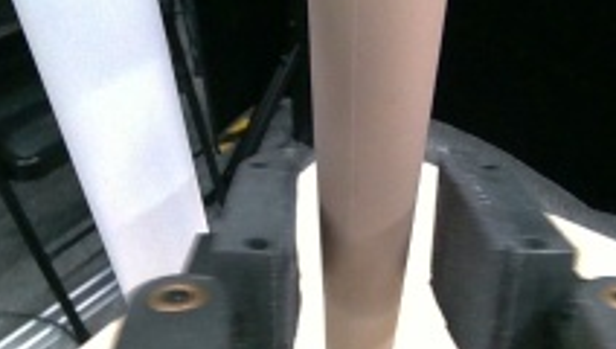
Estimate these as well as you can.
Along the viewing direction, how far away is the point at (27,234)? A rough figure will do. 112 centimetres
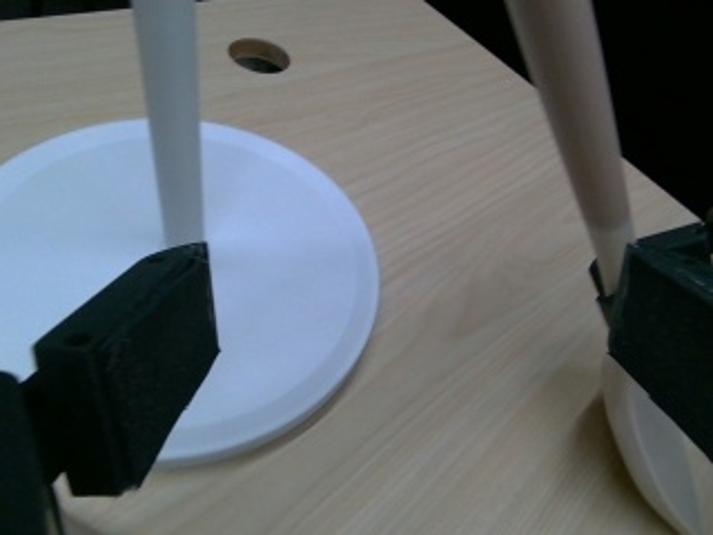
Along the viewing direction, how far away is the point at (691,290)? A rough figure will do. 8 centimetres
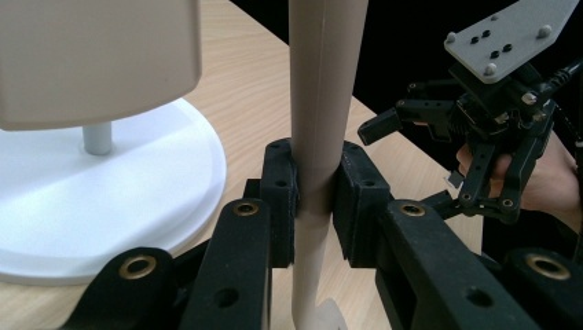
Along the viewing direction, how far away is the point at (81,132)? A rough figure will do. 24 centimetres
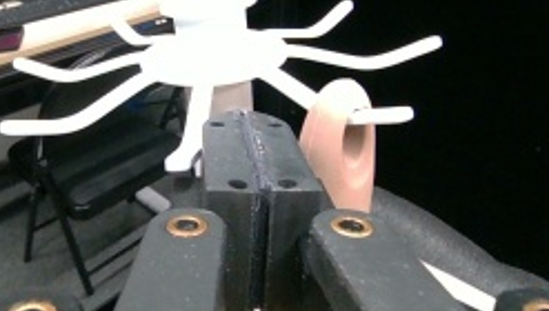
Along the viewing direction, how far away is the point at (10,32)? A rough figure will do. 117 centimetres
